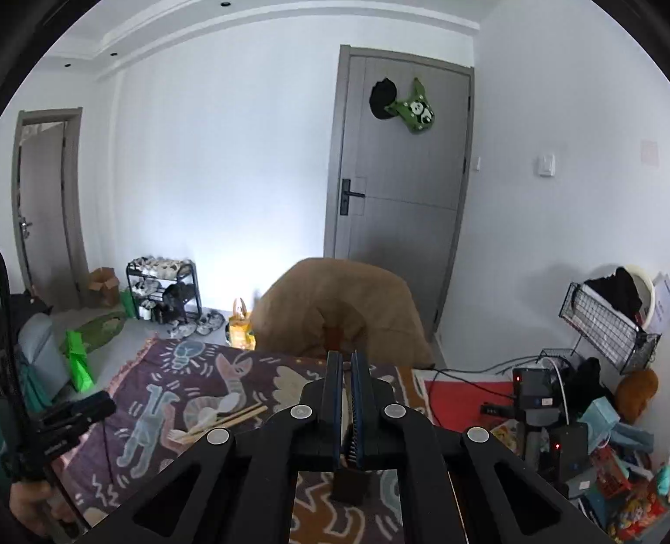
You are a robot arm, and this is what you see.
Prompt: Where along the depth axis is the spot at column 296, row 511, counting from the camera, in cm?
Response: Relative to the camera, the spot at column 296, row 511 sits at a depth of 27.1 cm.

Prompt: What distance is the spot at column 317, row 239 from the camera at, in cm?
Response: The depth of the spot at column 317, row 239 is 177.5 cm.

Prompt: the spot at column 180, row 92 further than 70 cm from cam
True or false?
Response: True.

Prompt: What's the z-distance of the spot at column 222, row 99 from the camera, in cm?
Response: From where the picture was taken, the spot at column 222, row 99 is about 146.0 cm away.

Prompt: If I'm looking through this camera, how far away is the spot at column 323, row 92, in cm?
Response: The spot at column 323, row 92 is at a depth of 142.6 cm.

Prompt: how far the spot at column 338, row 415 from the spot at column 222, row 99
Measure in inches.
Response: A string stretched from the spot at column 338, row 415 to the spot at column 222, row 99 would measure 79.8 in.

